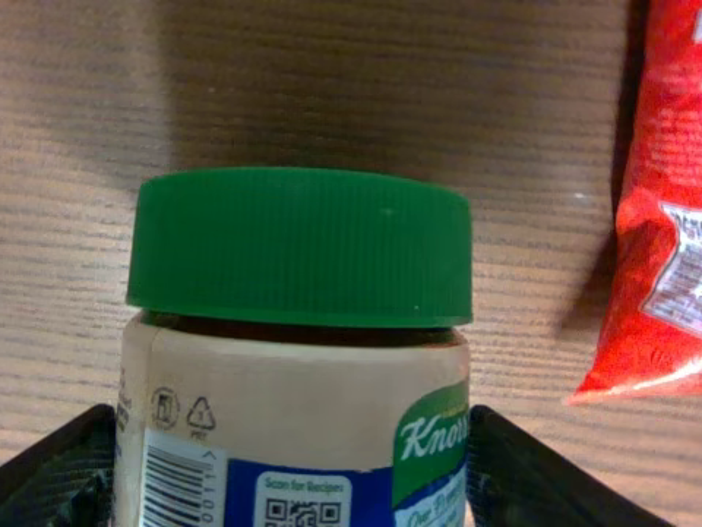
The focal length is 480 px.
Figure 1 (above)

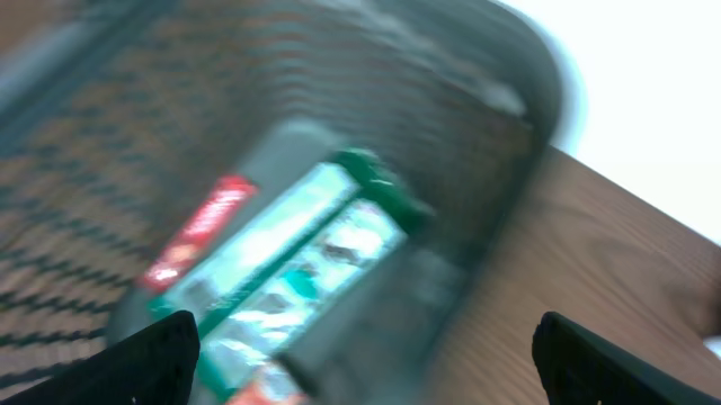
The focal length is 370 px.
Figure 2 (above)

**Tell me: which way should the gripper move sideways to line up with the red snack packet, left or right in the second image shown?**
left

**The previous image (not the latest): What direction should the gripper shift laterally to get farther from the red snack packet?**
left

